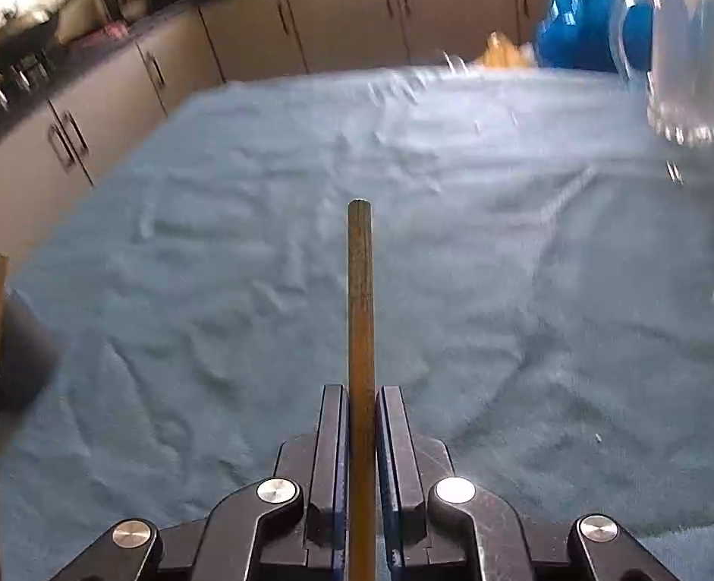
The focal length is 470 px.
How far is it from point (154, 466) over to point (640, 347), in millimetres? A rough figure will do. 272 mm
Where along the depth axis is point (154, 466), counting from the camera, in millimetres? A rough figure will do. 224 mm
Point (146, 121) farther than point (97, 463) by, in millimetres? A rough figure will do. 1024 mm
Point (701, 42): more than 190 mm from the lens or not? Reply YES or NO. YES
